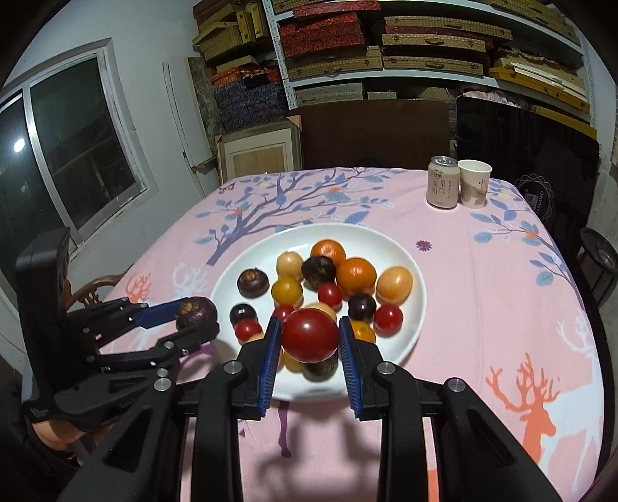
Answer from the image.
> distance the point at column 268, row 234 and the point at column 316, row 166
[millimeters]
1051 mm
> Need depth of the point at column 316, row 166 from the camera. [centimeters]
133.2 cm
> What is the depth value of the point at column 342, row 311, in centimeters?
26.9 cm
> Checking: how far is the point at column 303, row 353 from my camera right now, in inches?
4.3 in
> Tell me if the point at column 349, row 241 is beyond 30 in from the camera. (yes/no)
no
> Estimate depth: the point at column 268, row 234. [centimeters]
42.8 cm
